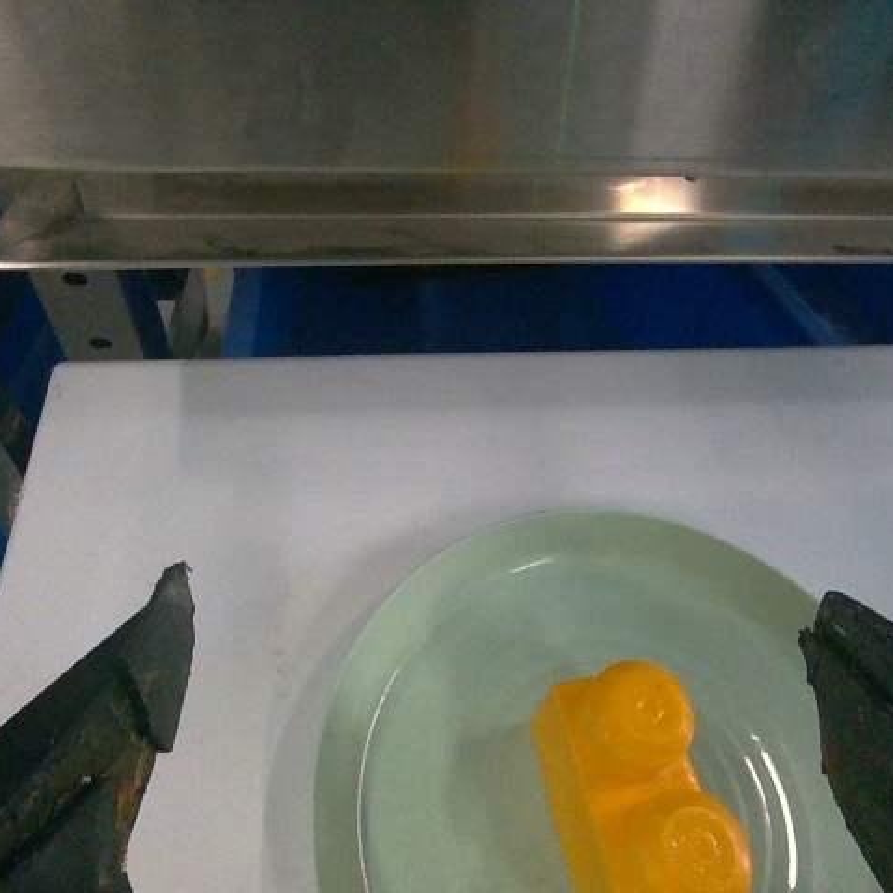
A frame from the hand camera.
> If I nudge the orange-yellow block @ (640, 828) horizontally to decrease its separation from the gripper, does it move left or right?
left
> From the camera's view, which side of the orange-yellow block @ (640, 828), left or right, is nearer to the gripper?
left
